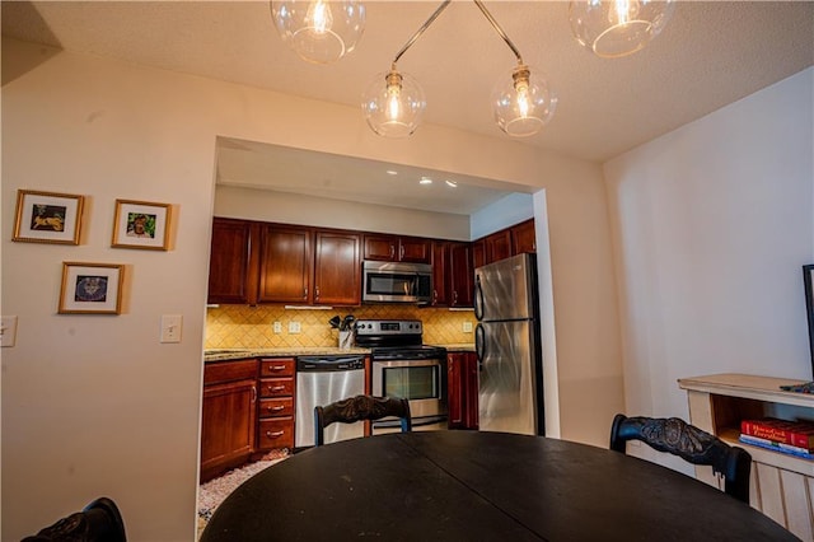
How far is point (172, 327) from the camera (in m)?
1.828
